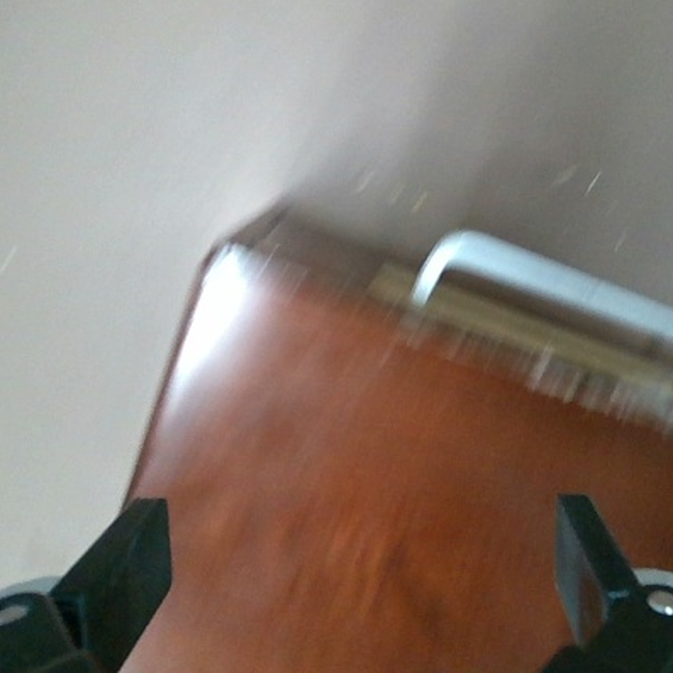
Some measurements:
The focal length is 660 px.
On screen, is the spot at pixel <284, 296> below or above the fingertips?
above
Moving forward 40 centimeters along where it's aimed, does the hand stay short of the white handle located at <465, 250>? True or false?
false
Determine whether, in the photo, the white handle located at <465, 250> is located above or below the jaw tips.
above
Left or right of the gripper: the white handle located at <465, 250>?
right
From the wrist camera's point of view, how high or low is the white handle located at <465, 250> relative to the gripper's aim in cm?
6.0 up
